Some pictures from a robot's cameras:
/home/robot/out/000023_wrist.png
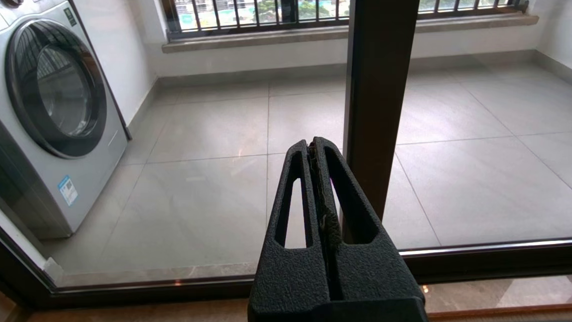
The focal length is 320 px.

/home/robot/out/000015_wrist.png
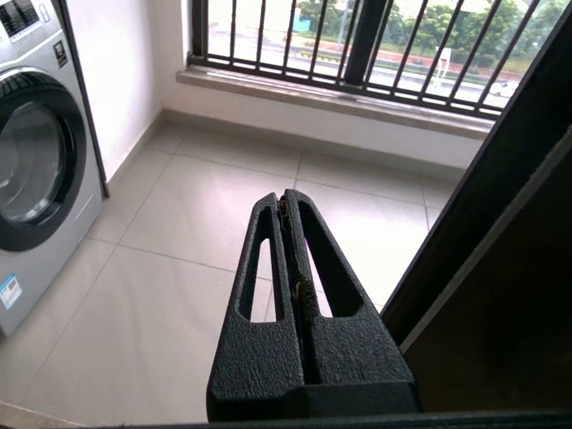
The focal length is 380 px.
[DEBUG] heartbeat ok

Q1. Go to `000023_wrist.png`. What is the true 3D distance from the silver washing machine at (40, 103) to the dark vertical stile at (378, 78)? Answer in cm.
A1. 107

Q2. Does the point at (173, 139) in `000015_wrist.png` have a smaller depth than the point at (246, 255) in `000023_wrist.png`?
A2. no

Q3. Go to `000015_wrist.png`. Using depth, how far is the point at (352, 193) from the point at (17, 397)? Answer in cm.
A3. 141

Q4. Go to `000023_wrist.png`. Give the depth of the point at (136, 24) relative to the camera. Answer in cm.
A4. 186

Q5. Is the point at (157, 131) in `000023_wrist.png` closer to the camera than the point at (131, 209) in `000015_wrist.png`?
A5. no

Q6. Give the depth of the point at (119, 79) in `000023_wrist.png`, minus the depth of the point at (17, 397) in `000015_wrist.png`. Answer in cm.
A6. 66

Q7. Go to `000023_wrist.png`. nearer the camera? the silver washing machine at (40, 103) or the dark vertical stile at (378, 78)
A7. dark vertical stile

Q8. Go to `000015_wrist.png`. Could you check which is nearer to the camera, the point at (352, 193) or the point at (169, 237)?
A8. point at (169, 237)

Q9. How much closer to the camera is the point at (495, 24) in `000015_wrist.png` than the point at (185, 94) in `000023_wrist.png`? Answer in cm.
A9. 47

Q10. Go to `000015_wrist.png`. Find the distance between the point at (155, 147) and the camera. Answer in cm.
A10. 178

